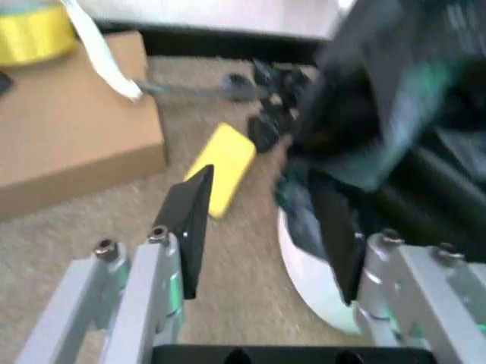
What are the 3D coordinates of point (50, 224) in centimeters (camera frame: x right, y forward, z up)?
(-25.8, 32.8, -4.0)

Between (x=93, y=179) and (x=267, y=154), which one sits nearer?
(x=93, y=179)

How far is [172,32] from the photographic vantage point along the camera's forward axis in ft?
1.47

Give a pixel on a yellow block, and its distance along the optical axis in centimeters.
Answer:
(222,168), 37.3 centimeters

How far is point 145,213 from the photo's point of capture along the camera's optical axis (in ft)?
1.16

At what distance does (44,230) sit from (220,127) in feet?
0.87

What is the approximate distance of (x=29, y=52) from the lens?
12.90 inches

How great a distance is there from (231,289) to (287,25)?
14.69 inches

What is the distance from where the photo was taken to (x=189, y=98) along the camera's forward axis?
444 millimetres

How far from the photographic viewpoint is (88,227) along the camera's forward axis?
0.33 metres

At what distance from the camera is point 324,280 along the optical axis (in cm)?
29.0

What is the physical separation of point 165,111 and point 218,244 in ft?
0.66

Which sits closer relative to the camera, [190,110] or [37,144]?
[37,144]

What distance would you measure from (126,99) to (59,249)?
17.4 cm

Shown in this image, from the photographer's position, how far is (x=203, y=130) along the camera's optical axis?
16.66 inches

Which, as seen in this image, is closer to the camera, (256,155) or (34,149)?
(34,149)

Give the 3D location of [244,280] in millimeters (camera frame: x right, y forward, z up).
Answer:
(3, 339, -100)

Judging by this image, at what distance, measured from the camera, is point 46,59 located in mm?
355
